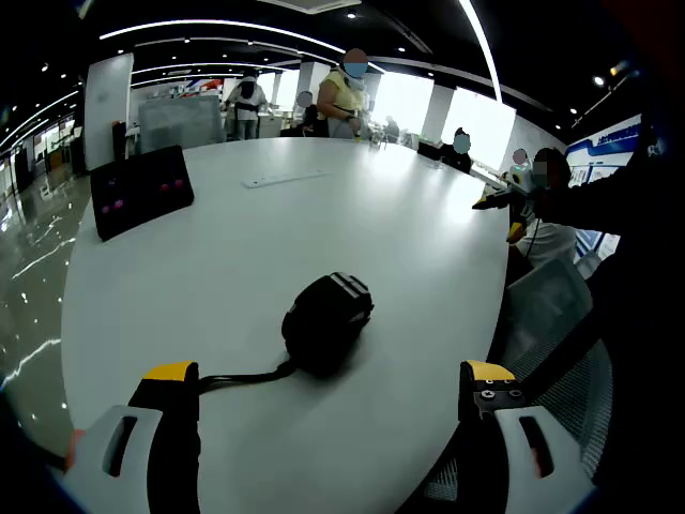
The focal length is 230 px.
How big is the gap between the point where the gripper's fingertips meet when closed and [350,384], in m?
0.106

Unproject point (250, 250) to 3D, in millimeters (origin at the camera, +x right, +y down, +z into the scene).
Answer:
(-129, -16, 328)

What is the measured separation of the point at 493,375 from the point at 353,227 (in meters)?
0.384

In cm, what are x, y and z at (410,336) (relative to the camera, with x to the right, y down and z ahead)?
(9.3, 9.6, 26.1)

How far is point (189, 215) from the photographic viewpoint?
0.368 m

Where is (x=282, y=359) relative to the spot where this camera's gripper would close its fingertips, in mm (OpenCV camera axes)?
(-57, 40, 91)

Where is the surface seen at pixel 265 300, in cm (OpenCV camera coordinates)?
(-8.4, 4.8, 26.1)

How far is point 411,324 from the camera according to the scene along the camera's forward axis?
0.276m

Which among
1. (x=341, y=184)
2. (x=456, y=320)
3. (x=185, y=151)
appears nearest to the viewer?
(x=456, y=320)

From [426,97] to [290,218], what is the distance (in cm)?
620.0

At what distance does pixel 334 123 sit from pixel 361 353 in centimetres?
158.3

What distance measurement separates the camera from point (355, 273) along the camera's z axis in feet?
1.097

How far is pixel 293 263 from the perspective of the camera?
323 mm

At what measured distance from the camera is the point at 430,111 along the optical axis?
4.524 meters

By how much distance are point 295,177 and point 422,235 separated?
37.8 cm

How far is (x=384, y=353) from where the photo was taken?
0.770ft

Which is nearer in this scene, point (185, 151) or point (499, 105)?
point (185, 151)

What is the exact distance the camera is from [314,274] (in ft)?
1.034

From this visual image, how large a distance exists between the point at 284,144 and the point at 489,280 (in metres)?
1.007

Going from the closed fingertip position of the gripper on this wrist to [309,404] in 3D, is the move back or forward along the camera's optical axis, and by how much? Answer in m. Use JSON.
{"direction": "forward", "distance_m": 0.060}

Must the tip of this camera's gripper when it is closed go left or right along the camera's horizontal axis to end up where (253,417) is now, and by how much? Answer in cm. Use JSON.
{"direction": "left", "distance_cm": 7.6}

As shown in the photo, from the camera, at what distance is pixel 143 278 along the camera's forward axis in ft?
0.758

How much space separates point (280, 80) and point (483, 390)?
7.452 meters

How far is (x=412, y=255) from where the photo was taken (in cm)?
40.5

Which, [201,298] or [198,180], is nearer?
[201,298]

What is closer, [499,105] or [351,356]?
[351,356]

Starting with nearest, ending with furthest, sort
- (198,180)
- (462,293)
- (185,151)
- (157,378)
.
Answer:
(157,378) < (462,293) < (198,180) < (185,151)
